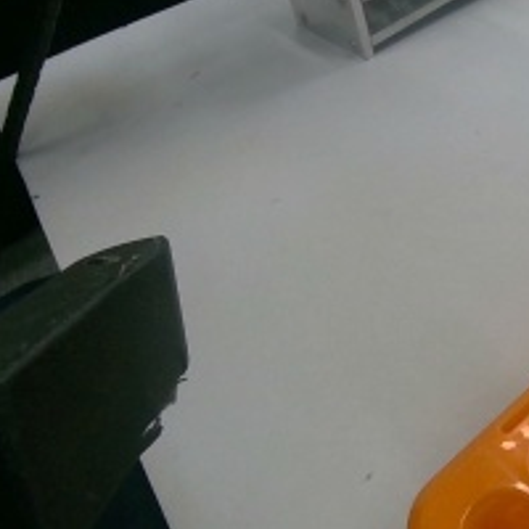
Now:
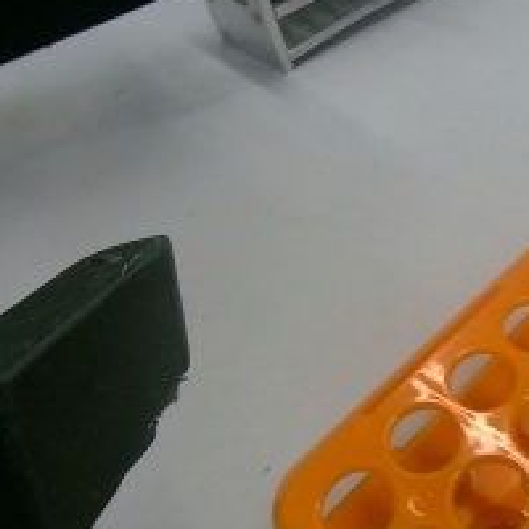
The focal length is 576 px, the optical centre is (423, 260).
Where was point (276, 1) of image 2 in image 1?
out of view
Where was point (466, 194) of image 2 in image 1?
out of view
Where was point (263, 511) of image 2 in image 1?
[367, 522]
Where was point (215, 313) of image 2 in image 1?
[305, 306]
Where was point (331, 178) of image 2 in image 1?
[421, 170]
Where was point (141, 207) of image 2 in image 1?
[223, 192]
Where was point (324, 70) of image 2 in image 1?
[406, 57]
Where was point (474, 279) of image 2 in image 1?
out of view
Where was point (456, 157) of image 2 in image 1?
out of view
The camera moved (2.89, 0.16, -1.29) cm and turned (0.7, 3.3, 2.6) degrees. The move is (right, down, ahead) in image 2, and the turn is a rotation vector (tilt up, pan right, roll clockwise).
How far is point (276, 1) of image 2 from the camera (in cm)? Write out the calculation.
In image 1: out of view, so can't triangulate
Depth by eye ≈ 37.6 cm
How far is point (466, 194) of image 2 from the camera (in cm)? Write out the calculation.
In image 1: out of view, so can't triangulate
Depth by eye ≈ 27.9 cm
